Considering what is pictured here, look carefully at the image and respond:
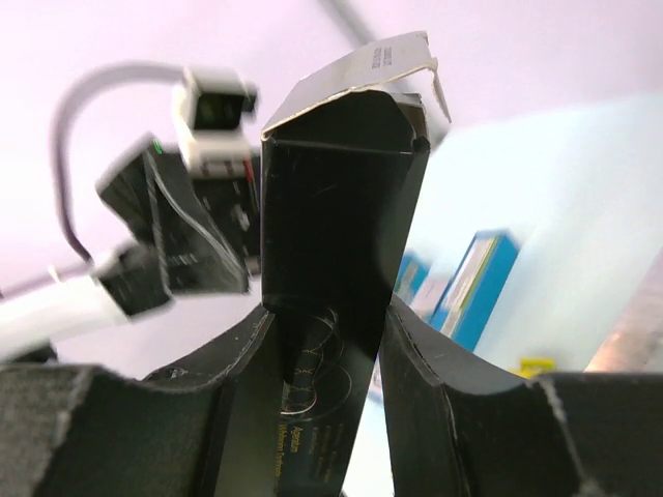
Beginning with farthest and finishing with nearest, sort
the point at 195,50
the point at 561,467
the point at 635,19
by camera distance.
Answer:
the point at 195,50 > the point at 635,19 > the point at 561,467

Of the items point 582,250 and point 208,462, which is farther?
point 582,250

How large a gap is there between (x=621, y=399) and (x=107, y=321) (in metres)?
0.454

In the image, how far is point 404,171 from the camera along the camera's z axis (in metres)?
0.098

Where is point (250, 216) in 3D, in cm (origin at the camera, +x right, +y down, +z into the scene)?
(-6.9, -2.7, 32.5)

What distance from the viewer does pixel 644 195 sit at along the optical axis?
1.556 ft

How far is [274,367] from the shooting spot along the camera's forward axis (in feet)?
0.340

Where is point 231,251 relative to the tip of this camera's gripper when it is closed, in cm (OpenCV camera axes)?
(-5.9, -1.7, 8.4)

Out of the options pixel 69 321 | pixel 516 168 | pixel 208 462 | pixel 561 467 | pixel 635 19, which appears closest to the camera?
pixel 561 467

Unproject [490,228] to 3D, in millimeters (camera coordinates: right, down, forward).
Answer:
(242, -36, 635)

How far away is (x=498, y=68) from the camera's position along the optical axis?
28.79 inches

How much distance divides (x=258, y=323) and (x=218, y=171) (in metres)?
0.229

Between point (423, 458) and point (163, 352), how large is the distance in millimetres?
850

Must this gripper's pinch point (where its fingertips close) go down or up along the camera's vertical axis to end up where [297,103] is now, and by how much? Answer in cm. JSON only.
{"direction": "up", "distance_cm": 5.3}

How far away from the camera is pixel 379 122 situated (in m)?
0.096

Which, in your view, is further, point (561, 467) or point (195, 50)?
point (195, 50)

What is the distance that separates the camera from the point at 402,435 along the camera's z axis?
87 mm

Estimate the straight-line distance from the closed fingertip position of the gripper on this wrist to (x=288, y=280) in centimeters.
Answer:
3.8

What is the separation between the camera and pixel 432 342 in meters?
0.092

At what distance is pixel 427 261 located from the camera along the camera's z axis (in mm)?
695

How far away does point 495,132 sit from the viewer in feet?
2.740

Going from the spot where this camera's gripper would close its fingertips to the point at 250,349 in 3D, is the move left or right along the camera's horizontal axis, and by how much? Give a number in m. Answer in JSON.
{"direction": "left", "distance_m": 0.017}

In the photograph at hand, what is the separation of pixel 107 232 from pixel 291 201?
75.4cm

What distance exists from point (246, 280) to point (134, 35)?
701mm

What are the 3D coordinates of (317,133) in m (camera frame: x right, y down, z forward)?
(-0.004, -0.028, 0.096)

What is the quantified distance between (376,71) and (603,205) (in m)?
0.524
